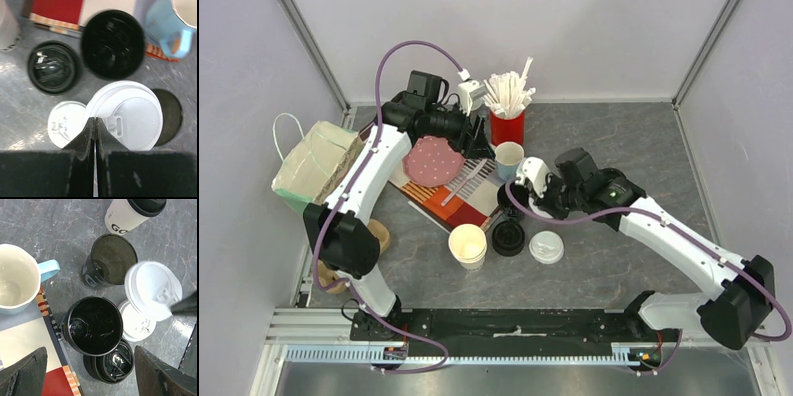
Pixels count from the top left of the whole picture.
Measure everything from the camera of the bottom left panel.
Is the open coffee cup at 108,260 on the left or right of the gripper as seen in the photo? My answer: right.
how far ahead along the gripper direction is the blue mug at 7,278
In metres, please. 0.189 metres ahead.
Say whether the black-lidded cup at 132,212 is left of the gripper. No.
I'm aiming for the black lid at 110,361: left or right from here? Right, that's it.
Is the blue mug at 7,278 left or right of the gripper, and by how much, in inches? For the blue mug at 7,278: 5.3 inches to the left.
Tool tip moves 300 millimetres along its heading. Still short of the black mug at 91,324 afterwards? No.
